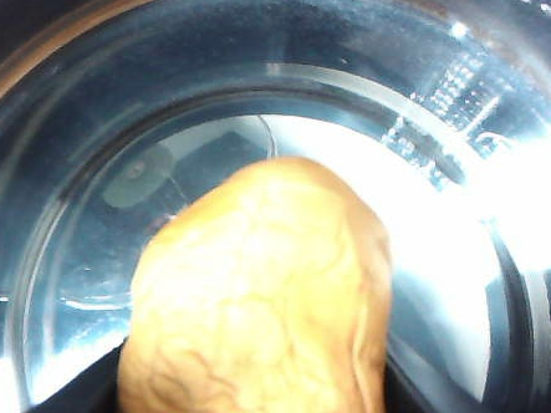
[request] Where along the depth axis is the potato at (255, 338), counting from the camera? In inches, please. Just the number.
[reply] 3.3
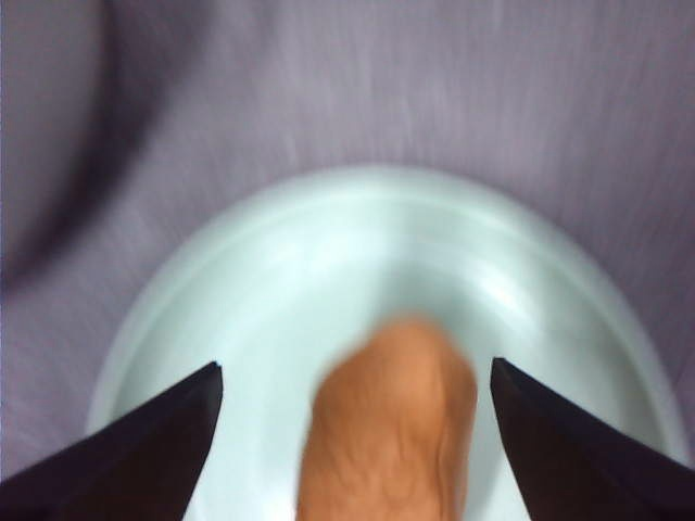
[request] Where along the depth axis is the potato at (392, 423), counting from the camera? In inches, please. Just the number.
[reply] 5.2
